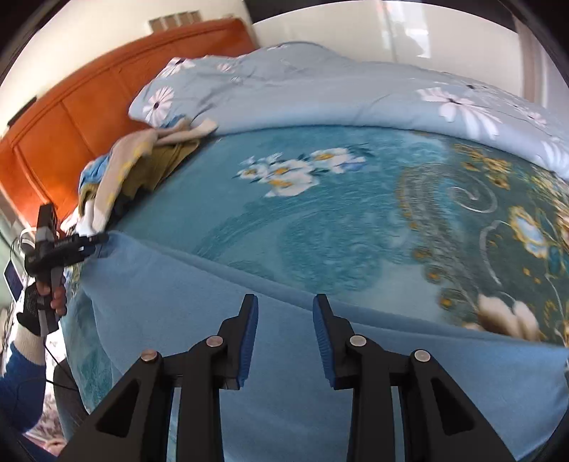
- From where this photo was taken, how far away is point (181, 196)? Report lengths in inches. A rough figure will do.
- 16 in
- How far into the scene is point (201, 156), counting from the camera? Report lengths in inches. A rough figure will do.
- 20 in
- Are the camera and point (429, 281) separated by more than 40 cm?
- no
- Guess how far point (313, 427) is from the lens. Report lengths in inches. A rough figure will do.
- 4 in
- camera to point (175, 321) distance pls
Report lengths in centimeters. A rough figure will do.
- 19 cm
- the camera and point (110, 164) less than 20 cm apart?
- no
